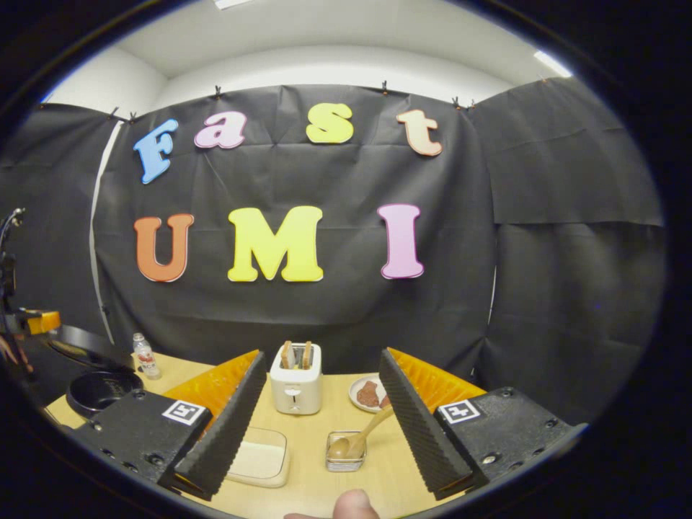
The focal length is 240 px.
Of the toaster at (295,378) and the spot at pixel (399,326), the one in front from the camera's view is the toaster at (295,378).
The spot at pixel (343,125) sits 88.0cm from the camera.
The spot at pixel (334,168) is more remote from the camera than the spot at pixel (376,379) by 18.9cm.
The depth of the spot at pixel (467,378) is 88.2cm.
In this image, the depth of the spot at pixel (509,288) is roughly 79.1cm.
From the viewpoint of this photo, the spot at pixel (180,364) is 63.6cm away.
